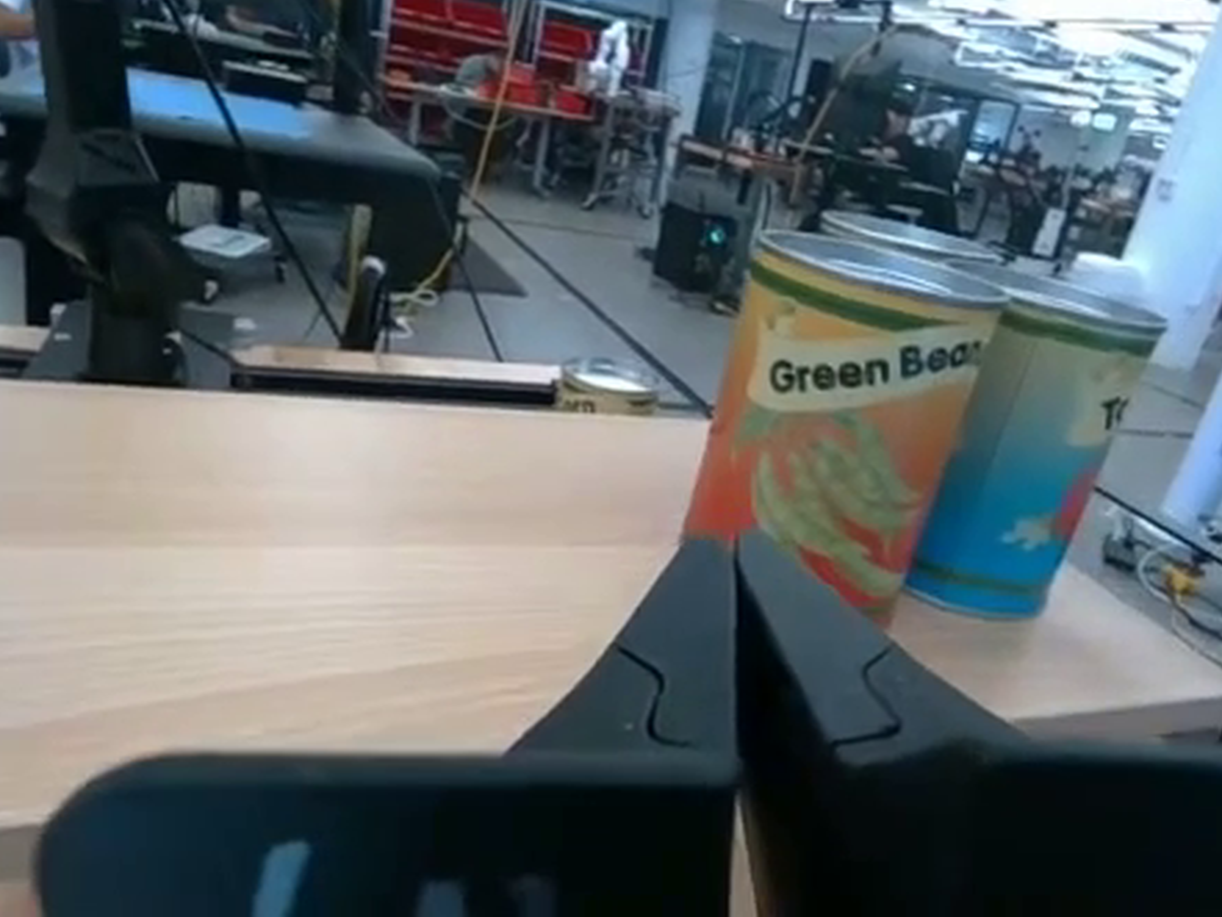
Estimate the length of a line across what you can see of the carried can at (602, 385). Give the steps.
True span ≈ 6.4 cm
Opposite edges: (559, 383), (656, 389)
Apparent span = √((656 - 559)² + (389 - 383)²) = 97 px
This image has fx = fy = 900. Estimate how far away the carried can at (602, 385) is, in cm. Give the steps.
Distance from the camera = focal length · true span / apparent span = 900 · 6.4 / 97 = 59.4 cm
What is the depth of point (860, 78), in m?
4.239
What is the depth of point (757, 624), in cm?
8.1
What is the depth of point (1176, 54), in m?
4.175
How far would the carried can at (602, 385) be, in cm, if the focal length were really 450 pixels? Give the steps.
Distance from the camera = focal length · true span / apparent span = 450 · 6.4 / 97 = 29.7 cm
